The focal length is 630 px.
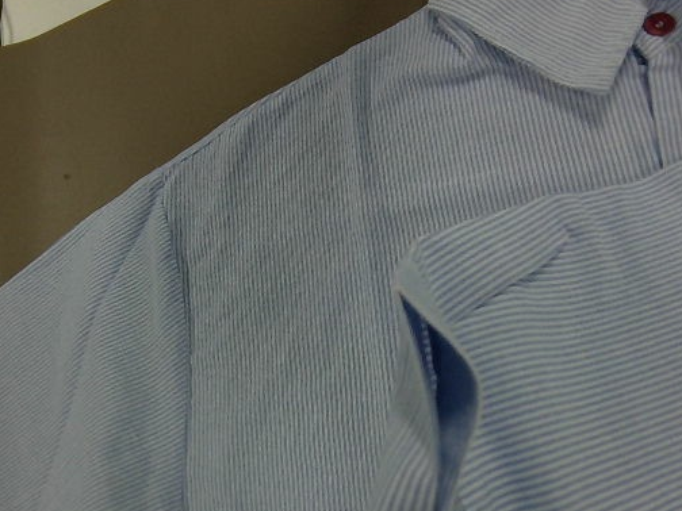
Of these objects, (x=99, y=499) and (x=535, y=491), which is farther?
(x=99, y=499)

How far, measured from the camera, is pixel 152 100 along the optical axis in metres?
0.39

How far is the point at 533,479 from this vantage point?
0.857 ft

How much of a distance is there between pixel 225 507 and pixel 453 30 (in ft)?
0.88

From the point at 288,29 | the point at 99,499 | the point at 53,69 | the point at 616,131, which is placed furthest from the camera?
the point at 53,69

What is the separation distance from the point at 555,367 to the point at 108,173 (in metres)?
0.28

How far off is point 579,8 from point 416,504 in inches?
9.64

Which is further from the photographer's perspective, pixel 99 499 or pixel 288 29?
pixel 288 29

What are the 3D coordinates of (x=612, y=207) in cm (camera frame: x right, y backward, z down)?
(11.9, -27.9, -2.1)

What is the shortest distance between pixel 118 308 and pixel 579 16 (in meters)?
0.29

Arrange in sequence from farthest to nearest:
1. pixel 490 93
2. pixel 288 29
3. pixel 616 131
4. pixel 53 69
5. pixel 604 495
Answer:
pixel 53 69 → pixel 288 29 → pixel 490 93 → pixel 616 131 → pixel 604 495

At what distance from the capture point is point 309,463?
297mm

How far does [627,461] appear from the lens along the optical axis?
252mm

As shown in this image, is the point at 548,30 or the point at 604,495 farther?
the point at 548,30

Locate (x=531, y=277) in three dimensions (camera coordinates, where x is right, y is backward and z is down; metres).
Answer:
(0.085, -0.283, 0.010)

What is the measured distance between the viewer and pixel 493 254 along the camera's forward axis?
28.4 cm

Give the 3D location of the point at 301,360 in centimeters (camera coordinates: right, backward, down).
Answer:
(-2.0, -31.4, 5.3)

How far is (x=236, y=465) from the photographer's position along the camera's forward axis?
0.31 meters

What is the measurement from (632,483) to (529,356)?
6.3cm

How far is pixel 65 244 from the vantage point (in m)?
0.39

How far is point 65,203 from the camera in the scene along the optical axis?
0.40 meters

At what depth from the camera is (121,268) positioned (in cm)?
36.9
